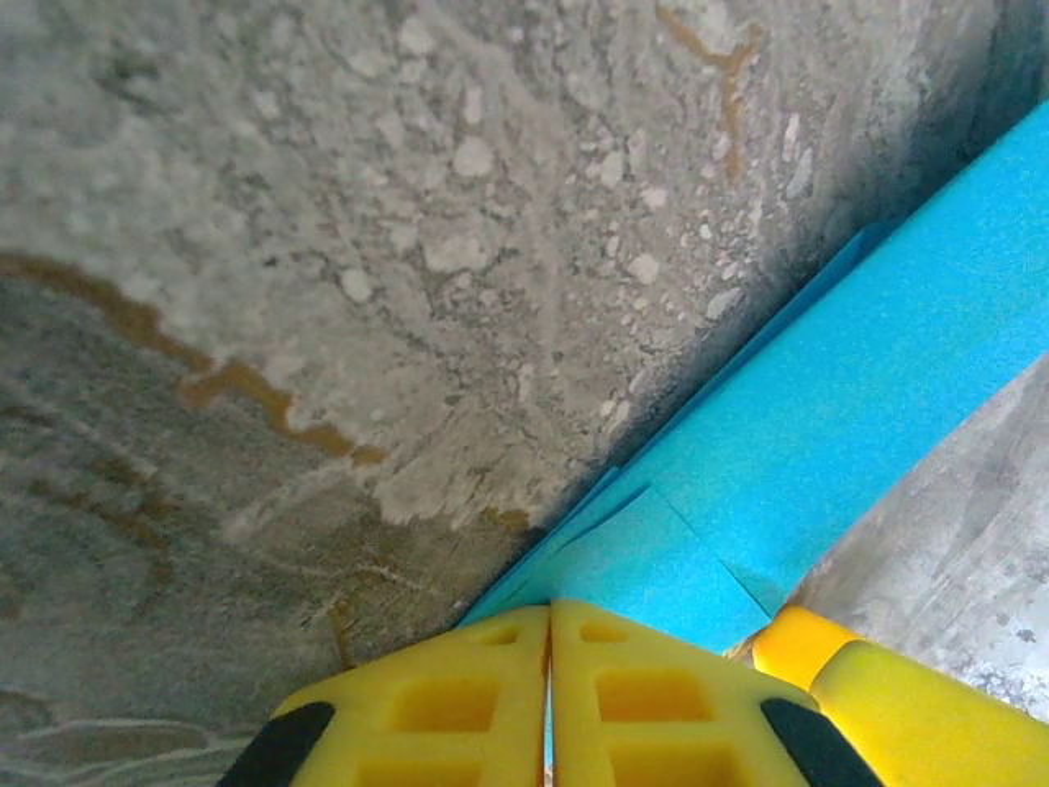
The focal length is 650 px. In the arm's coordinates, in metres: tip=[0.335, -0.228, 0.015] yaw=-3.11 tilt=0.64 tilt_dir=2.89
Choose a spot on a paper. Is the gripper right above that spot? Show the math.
Paper: at (853, 410)
Spot straight below the gripper: (536, 630)
Gap right in the picture ~ 0.063 m
Gap up in the picture ~ 0.015 m
Picture right, in the arm's axes = (cos(yaw), sin(yaw)) = (cos(-3.11), sin(-3.11)) = (-1.000, -0.032)
Picture up, in the arm's axes = (-sin(yaw), cos(yaw)) = (0.032, -1.000)
Move = gap right * picture right + gap up * picture up = 0.063 * (-1.000, -0.032) + 0.015 * (0.032, -1.000) = (-0.063, -0.017) m
Target = tip + move = (0.335, -0.228) + (-0.063, -0.017) = (0.272, -0.245) m
Distance to move = sqrt((-0.063)**2 + (-0.017)**2) = 0.065 m
Lined up (within 0.02 m)? 0.065 >= 0.02, so no
